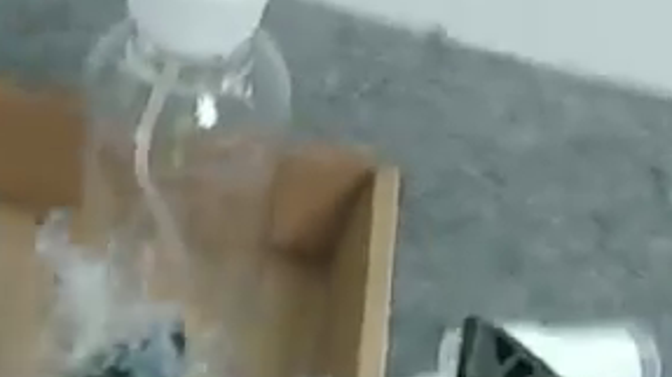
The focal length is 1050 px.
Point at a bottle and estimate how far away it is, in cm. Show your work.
Pixel: (183, 85)
Edges: (90, 60), (287, 70)
Size in the image = √((287 − 90)² + (70 − 60)²) = 197 px
True size ≈ 3.5 cm
Distance from the camera = focal length × true size / size in the image = 1050 × 3.5 / 197 = 18.7 cm
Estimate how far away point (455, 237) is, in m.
0.293
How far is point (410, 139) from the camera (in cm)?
31.5
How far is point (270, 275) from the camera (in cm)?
27.0
